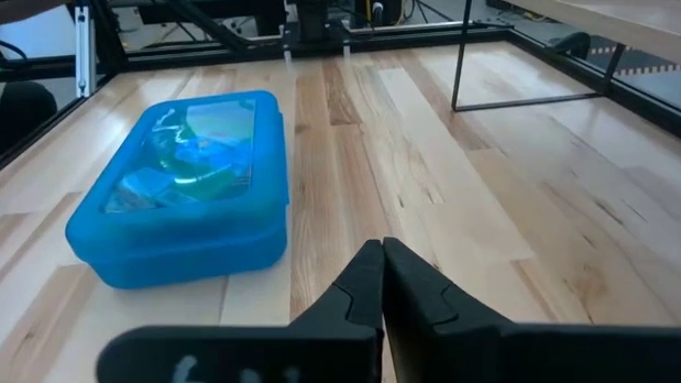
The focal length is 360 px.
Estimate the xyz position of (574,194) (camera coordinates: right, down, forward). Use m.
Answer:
(0.204, 0.002, 0.303)

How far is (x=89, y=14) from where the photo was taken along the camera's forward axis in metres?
0.59

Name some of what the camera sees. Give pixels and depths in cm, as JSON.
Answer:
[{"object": "lid", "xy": [200, 142], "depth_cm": 30.6}]

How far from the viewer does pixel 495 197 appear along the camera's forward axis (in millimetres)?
305

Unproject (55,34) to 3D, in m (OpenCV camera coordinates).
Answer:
(-0.554, -0.305, 0.697)

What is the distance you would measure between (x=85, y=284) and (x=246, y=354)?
0.28 metres

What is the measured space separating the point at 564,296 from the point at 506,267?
0.04m

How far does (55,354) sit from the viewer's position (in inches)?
8.29

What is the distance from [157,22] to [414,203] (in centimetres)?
97.6

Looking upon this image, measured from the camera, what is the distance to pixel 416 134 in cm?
40.4

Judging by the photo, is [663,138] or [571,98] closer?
[663,138]

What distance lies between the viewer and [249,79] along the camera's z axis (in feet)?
1.90

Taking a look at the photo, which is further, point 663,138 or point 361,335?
point 663,138

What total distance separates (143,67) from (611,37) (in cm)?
70.2

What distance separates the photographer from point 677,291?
22.0cm

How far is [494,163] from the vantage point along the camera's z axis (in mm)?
348

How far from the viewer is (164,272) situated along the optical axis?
0.24 m

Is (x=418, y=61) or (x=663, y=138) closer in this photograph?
(x=663, y=138)
